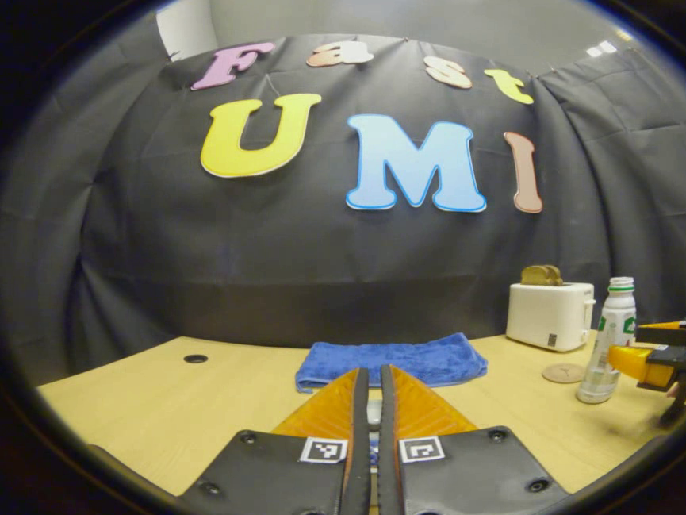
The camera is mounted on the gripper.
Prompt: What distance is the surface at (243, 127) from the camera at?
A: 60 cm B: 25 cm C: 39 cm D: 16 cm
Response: A

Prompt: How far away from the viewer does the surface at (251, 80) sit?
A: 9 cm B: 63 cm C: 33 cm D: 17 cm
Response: B

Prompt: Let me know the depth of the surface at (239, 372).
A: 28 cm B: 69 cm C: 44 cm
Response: C

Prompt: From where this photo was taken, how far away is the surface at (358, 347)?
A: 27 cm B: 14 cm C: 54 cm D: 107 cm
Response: C

